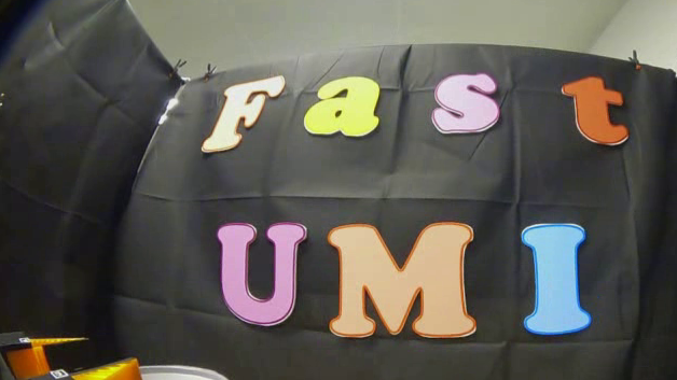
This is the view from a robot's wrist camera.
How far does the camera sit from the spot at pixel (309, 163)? About 89.0 centimeters from the camera.
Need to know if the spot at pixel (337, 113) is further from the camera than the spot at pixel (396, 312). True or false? True.
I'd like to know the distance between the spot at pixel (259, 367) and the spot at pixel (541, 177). Around 86.5 centimeters, point to point.
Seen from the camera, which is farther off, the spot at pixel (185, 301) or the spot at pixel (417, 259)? Farther: the spot at pixel (185, 301)
